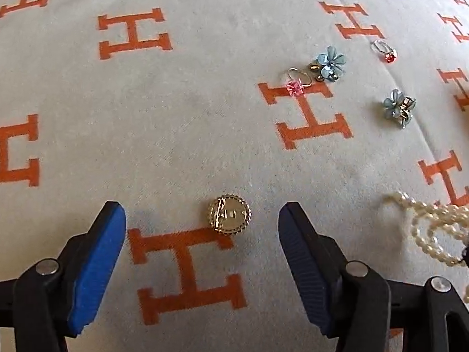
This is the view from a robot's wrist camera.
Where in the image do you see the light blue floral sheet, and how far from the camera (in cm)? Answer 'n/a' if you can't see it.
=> n/a
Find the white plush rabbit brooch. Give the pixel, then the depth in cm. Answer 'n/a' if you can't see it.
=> n/a
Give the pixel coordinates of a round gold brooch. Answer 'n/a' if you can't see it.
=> [230, 215]
